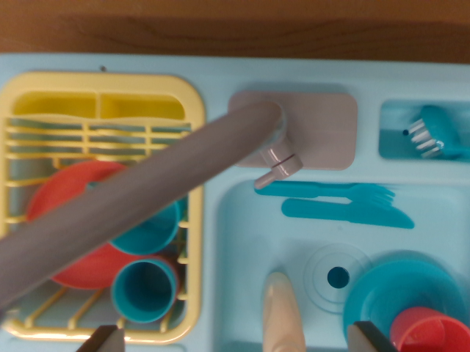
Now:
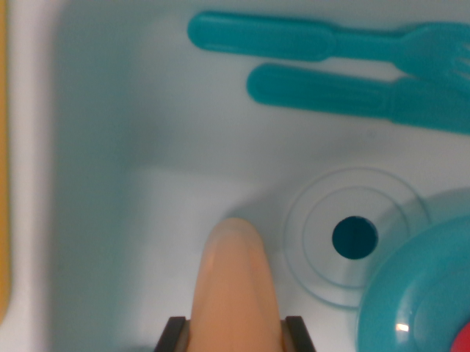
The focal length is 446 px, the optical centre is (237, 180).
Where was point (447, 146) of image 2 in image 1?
[376, 231]
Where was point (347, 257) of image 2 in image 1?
[335, 287]
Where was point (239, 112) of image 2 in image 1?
[278, 221]
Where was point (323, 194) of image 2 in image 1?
[321, 257]
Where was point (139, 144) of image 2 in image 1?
[232, 239]
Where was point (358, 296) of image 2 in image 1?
[342, 307]
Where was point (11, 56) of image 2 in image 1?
[205, 220]
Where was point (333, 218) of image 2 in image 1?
[326, 268]
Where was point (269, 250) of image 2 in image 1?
[297, 286]
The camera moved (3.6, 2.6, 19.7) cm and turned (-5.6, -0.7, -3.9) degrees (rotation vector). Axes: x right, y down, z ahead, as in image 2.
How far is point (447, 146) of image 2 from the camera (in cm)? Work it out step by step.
In image 1: (376, 231)
Lens distortion: small
With the camera's turn undone = (376, 231) rotated by (5.6, 0.7, 3.9) degrees = (379, 197)
Disparity in x = 379 - 447 = -68 px
Pixels from centre = 379 - 237 = 142 px
Depth = (focal length * move right - pixels from centre * move ahead) / disparity = (446 * 3.6 - 142 * 19.7) / (-68) = (1605.6 - 2797.4) / (-68) = -1191.8 / (-68) = 17.5 cm
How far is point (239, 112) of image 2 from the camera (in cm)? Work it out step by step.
In image 1: (278, 221)
Lens distortion: small
With the camera's turn undone = (278, 221) rotated by (5.6, 0.7, 3.9) degrees = (282, 180)
Disparity in y = 180 - 112 = 68 px
Pixels from centre = 180 - 180 = 0 px
Depth = (focal length * move down - pixels from centre * move ahead) / disparity = (446 * 2.6 - 0 * 19.7) / 68 = (1159.6 - 0) / 68 = 1159.6 / 68 = 17.1 cm
